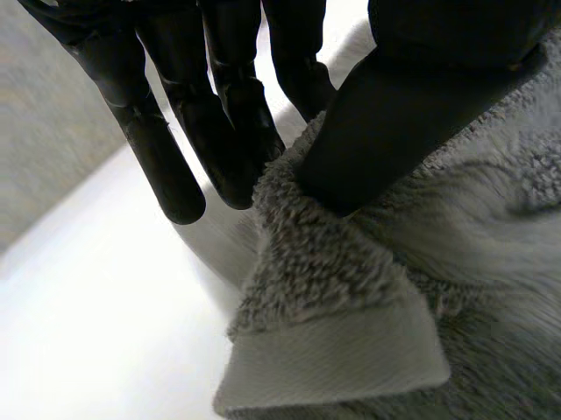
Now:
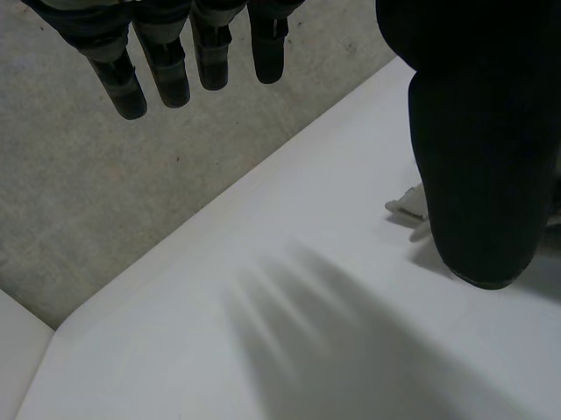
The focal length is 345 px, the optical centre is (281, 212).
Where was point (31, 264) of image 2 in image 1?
out of view
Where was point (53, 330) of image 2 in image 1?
out of view
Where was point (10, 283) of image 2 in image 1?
out of view
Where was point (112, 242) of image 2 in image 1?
[31, 181]
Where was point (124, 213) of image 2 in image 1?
[39, 147]
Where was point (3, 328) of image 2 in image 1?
out of view
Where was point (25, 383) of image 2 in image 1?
out of view
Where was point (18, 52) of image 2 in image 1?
out of view
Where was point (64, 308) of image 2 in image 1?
out of view
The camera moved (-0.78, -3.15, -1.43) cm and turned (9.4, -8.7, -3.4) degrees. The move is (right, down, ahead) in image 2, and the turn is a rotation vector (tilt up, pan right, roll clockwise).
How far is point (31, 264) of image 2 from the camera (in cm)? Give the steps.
Match in image 1: out of view, so can't triangulate
Depth by eye ≈ 57.9 cm
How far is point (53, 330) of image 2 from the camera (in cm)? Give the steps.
Match in image 1: out of view, so can't triangulate
Depth by eye ≈ 58.8 cm
